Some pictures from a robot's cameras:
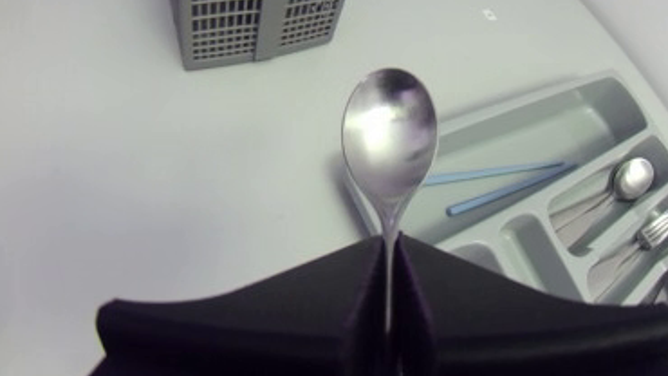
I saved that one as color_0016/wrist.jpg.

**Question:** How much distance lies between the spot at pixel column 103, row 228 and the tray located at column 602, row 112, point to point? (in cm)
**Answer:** 52.2 cm

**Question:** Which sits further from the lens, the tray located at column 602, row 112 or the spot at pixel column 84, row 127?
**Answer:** the tray located at column 602, row 112

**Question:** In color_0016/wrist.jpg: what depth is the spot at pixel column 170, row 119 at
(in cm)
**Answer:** 30.7 cm

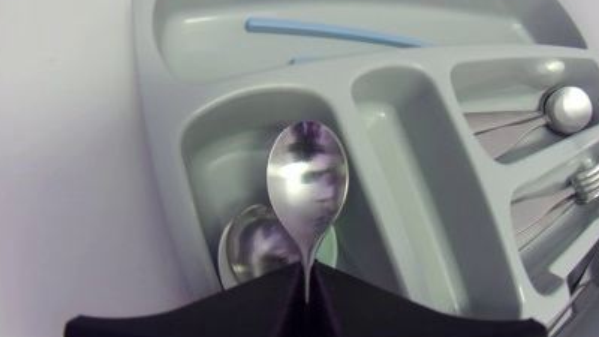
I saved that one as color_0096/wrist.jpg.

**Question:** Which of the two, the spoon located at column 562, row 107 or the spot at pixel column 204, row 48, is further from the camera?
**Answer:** the spoon located at column 562, row 107

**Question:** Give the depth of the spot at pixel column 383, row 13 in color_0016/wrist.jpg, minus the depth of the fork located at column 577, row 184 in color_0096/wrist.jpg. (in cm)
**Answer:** 21.2 cm

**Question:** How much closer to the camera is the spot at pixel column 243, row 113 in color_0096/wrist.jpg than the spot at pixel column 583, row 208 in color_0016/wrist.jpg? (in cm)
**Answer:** 21.9 cm

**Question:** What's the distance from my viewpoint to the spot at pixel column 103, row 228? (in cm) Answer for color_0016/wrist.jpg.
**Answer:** 26.0 cm

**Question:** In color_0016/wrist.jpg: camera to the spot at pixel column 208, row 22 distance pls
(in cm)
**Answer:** 28.5 cm

